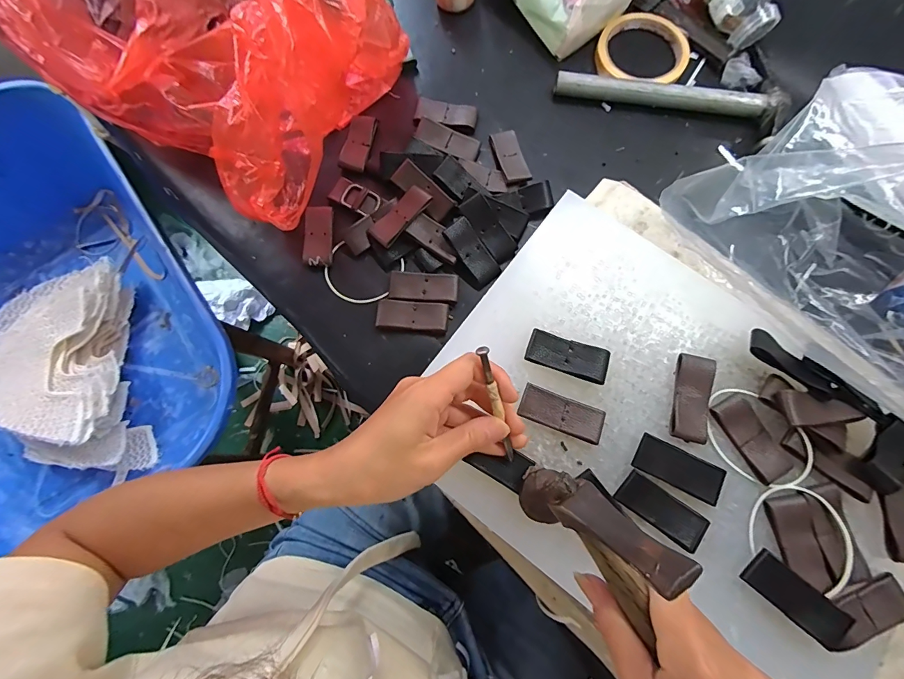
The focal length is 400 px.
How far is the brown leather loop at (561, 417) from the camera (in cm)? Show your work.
Edges: (521, 399), (602, 429)
Actual size: about 6.5 cm
Size in the image = sqrt((602 - 521)^2 + (429 - 399)^2) = 86 px
Depth = focal length * actual size / size in the image = 400 * 6.5 / 86 = 30.2 cm
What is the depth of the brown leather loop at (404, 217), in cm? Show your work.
Edges: (422, 189), (375, 240)
Actual size: about 6.4 cm
Size in the image = sqrt((422 - 375)^2 + (240 - 189)^2) = 69 px
Depth = focal length * actual size / size in the image = 400 * 6.4 / 69 = 37.1 cm
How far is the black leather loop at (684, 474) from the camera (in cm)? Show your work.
Edges: (637, 447), (721, 489)
Actual size: about 6.7 cm
Size in the image = sqrt((721 - 637)^2 + (489 - 447)^2) = 94 px
Depth = focal length * actual size / size in the image = 400 * 6.7 / 94 = 28.5 cm
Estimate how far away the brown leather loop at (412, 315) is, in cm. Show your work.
Edges: (376, 313), (447, 320)
Actual size: about 6.4 cm
Size in the image = sqrt((447 - 376)^2 + (320 - 313)^2) = 71 px
Depth = focal length * actual size / size in the image = 400 * 6.4 / 71 = 36.1 cm
